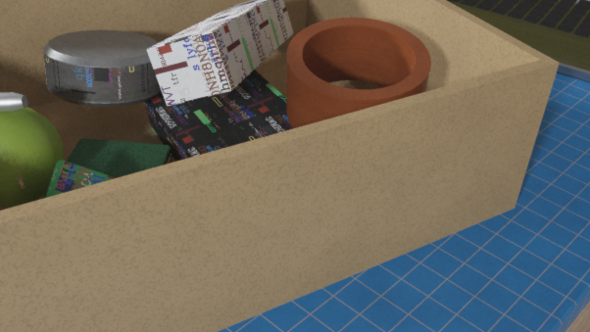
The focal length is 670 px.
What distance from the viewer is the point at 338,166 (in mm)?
363

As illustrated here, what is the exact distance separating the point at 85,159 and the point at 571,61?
18.92 inches

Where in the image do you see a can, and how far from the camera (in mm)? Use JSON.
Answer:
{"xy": [101, 68], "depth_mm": 465}

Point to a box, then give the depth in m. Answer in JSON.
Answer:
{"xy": [220, 49], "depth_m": 0.403}

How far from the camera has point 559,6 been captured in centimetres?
78.3

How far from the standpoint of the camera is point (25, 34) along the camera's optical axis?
0.537 m

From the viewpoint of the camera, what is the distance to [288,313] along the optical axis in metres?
0.398

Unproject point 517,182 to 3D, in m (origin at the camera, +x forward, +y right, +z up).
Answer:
(0.472, 0.160, -0.012)

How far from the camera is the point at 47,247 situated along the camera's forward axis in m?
0.294

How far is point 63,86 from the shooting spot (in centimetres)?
47.6

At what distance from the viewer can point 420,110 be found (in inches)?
14.73

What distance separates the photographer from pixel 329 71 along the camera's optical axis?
496mm

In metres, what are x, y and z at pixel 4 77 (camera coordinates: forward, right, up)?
(0.547, -0.232, 0.070)
